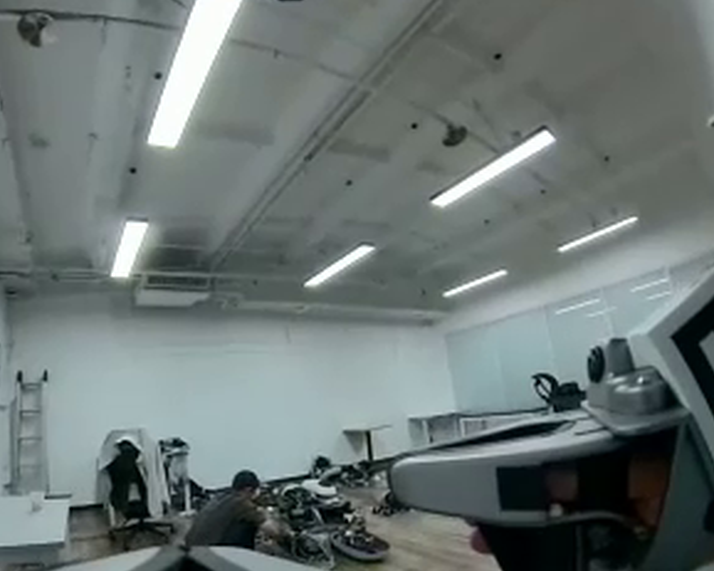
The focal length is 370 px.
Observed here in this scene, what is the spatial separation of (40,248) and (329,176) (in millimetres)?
3187

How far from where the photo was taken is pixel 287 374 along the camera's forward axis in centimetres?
552.1

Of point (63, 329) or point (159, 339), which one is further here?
point (159, 339)

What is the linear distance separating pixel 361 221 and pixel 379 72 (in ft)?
6.650

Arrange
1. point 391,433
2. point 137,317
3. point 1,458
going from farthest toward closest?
point 391,433 > point 137,317 > point 1,458

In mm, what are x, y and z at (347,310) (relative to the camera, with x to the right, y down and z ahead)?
(-150, 395, 6338)

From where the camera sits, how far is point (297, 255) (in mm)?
4931

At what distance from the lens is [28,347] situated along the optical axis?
10.869 feet

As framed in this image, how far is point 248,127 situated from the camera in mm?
2836

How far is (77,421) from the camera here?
338.8 cm

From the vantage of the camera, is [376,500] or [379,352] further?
[379,352]

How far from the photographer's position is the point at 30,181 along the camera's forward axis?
236.0cm

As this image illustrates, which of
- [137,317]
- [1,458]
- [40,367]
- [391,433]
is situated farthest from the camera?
[391,433]

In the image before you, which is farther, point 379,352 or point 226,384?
point 379,352

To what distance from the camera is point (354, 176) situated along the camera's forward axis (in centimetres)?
373.1

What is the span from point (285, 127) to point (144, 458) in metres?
2.884

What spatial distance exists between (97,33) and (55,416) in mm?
4087

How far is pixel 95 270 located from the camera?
3.640m

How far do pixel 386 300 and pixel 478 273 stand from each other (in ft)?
4.957

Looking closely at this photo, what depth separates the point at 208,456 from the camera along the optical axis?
428.7 cm

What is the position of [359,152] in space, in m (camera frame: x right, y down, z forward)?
(0.063, -1.150, 3.421)

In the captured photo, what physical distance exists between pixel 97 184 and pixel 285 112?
5.548ft

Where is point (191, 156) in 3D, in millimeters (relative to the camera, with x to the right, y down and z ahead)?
(-1261, -1119, 2895)
